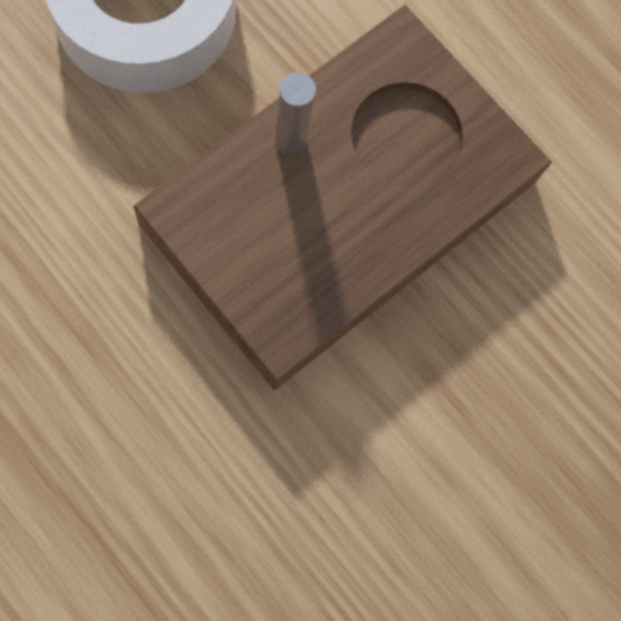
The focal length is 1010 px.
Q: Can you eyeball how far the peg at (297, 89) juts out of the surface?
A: 3 centimetres
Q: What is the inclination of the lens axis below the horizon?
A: 76°
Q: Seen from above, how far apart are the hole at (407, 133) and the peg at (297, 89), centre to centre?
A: 3 centimetres
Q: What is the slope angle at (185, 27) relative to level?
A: 0°
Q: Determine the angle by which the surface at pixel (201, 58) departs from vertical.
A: 0°
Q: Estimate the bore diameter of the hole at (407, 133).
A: 3 centimetres
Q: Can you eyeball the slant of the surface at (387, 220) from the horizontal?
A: 0°
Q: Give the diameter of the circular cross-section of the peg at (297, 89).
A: 1 centimetre
